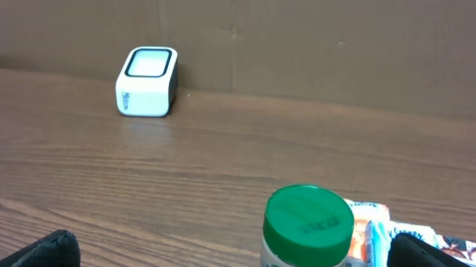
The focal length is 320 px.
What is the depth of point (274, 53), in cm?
59.1
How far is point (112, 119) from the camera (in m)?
0.54
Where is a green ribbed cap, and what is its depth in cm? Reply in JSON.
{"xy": [308, 225], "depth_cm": 22.7}
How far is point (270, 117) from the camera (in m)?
0.55
